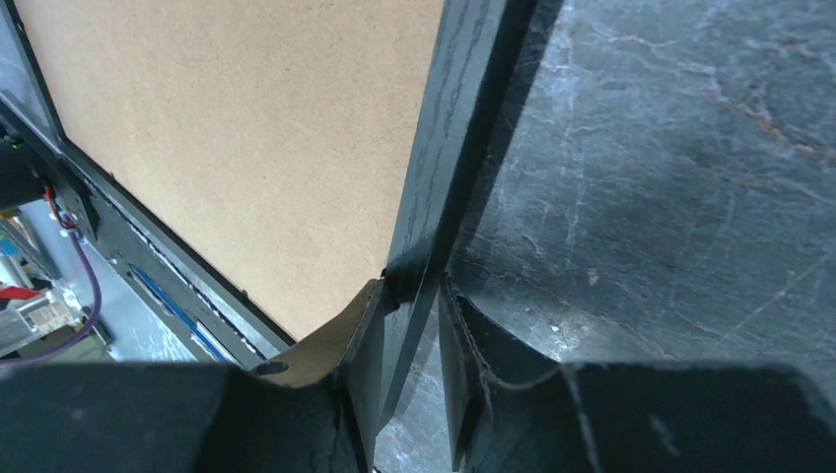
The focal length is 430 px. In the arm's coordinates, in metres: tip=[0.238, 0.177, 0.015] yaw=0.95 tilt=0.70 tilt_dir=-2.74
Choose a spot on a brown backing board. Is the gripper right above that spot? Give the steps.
Brown backing board: at (242, 105)
Where the gripper would land: (411, 285)
Gap right in the picture ≈ -0.085 m
Gap up in the picture ≈ 0.050 m
Picture right, in the arm's axes = (cos(yaw), sin(yaw)) = (cos(0.95), sin(0.95)) = (0.582, 0.813)
Picture up, in the arm's axes = (-sin(yaw), cos(yaw)) = (-0.813, 0.582)
Move = gap right × picture right + gap up × picture up = -0.085 × (0.582, 0.813) + 0.050 × (-0.813, 0.582) = (-0.090, -0.040) m
Goal = tip + move = (0.238, 0.177) + (-0.090, -0.040) = (0.148, 0.137) m
Length of the move = √((-0.090)² + (-0.040)²) = 0.098 m
Lined up (within 0.02 m)? 0.098 ≥ 0.02, so no
